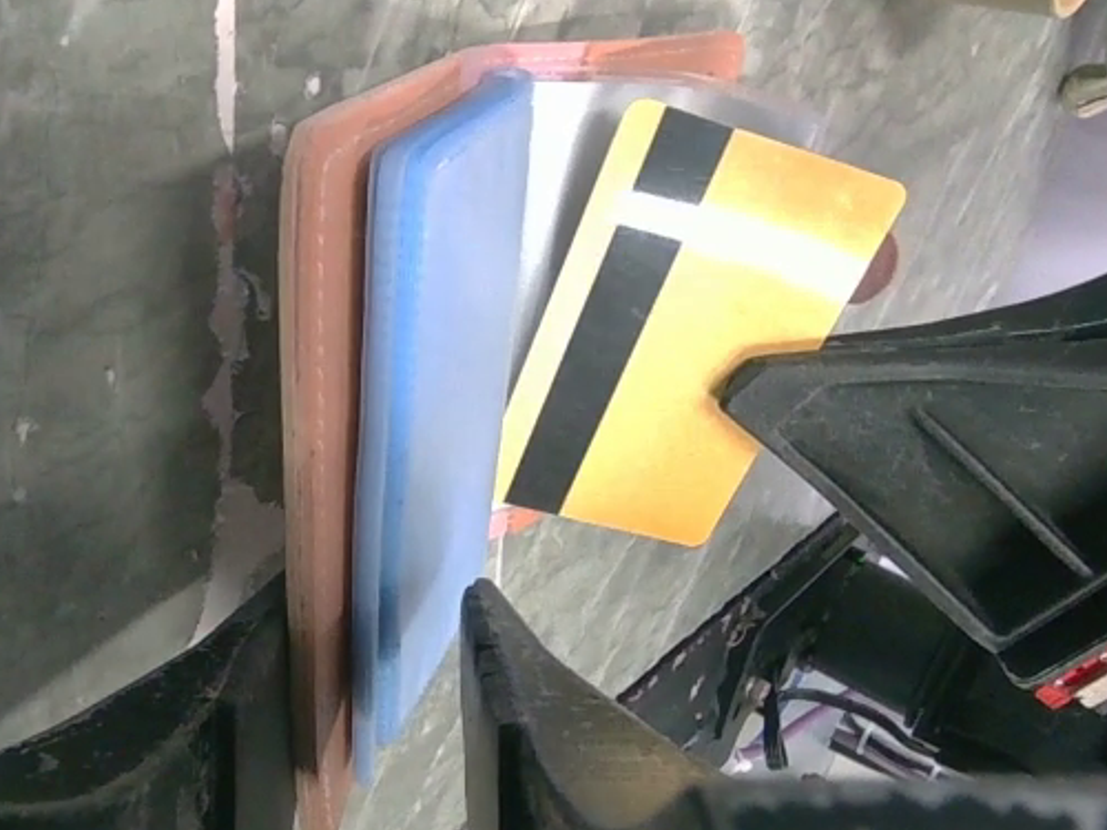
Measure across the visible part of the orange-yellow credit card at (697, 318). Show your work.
Real size ≈ 8.3 cm
Endpoints: (614, 527), (769, 141)
Apparent size = sqrt((769 - 614)^2 + (527 - 141)^2) = 416 px
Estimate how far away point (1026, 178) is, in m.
0.512
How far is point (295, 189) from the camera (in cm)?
10.3
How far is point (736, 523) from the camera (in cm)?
35.7
